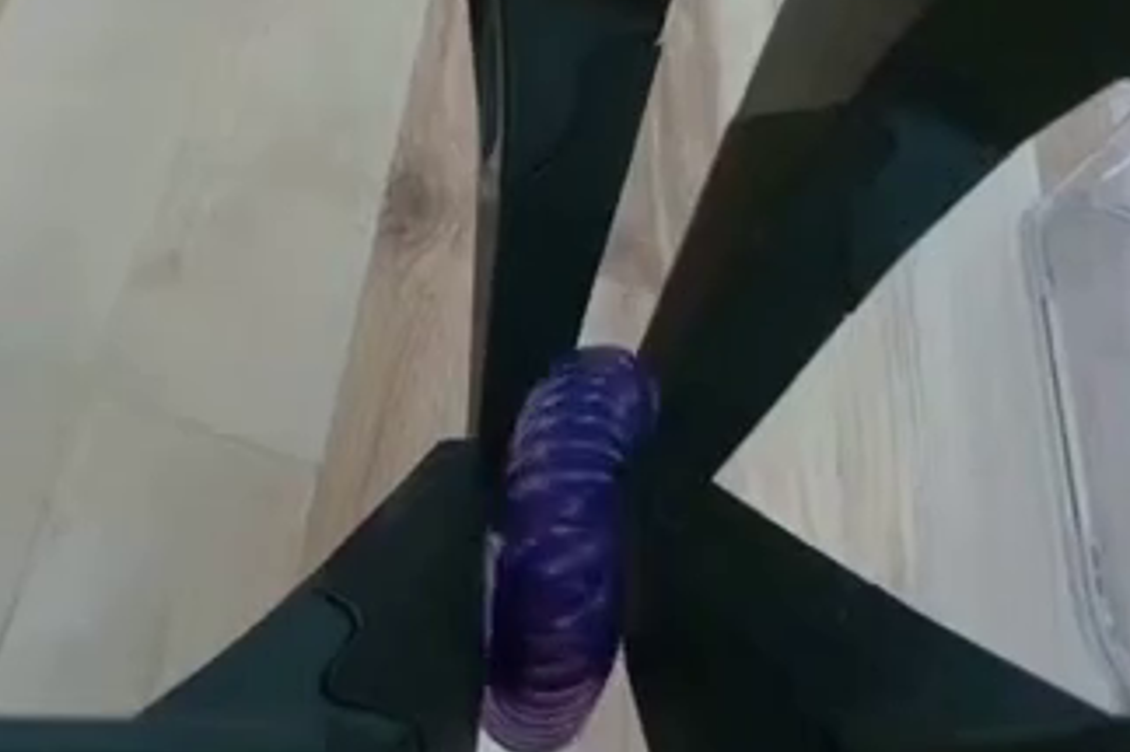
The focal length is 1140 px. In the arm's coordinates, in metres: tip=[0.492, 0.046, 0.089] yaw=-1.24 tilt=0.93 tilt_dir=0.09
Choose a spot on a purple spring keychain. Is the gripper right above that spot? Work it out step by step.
Purple spring keychain: pixel (589, 407)
Going straight down, the gripper lands at: (554, 479)
Offset right in the picture ≈ 0.000 m
Offset up in the picture ≈ 0.002 m
Picture right, in the arm's axes = (cos(yaw), sin(yaw)) = (cos(-1.24), sin(-1.24)) = (0.325, -0.946)
Picture up, in the arm's axes = (-sin(yaw), cos(yaw)) = (0.946, 0.325)
Move = offset right * picture right + offset up * picture up = 0.000 * (0.325, -0.946) + 0.002 * (0.946, 0.325) = (0.002, 0.001) m
Target = tip + move = (0.492, 0.046) + (0.002, 0.001) = (0.494, 0.047) m
Length of the move = sqrt(0.002^2 + 0.001^2) = 0.002 m
Lined up (within 0.02 m)? 0.002 < 0.02, so yes
